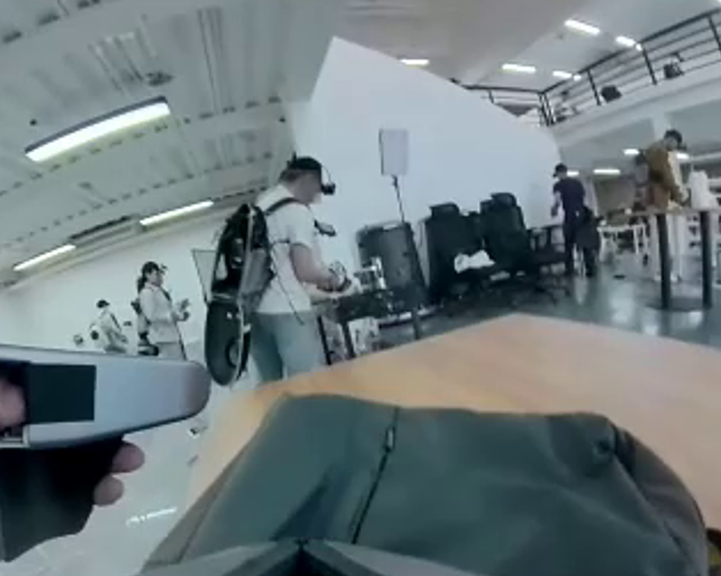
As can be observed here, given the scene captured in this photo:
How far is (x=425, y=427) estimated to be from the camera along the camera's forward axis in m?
0.358

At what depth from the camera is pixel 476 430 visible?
13.59 inches

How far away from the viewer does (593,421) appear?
0.312 m

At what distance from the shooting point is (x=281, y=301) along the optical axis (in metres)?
1.681

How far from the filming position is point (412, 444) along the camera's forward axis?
0.343 meters

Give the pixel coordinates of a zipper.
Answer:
(382, 471)

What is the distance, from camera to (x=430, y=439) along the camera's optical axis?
13.58 inches

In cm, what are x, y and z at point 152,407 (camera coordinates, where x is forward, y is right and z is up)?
(12.1, -8.7, -4.7)

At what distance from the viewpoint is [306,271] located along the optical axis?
1.702 metres

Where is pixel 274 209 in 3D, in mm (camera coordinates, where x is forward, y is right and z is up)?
(1636, -397, 379)

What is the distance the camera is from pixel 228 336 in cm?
164.5
